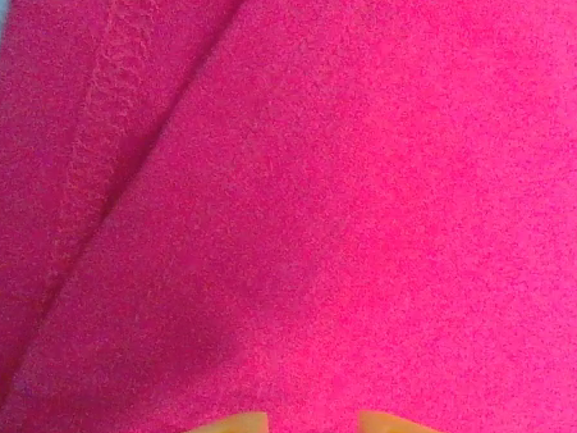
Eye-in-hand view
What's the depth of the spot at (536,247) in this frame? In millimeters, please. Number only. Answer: 147
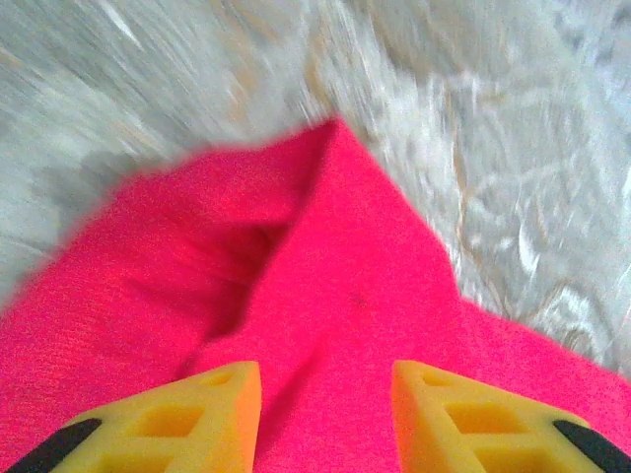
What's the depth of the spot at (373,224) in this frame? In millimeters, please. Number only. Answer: 158
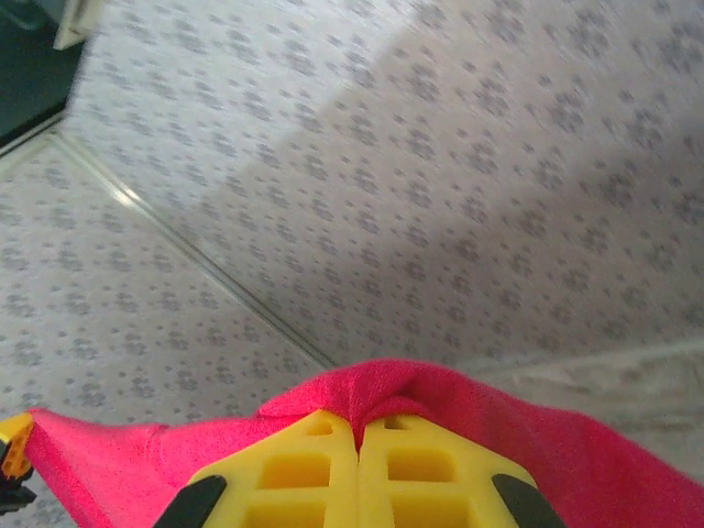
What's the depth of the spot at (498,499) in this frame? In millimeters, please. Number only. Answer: 57
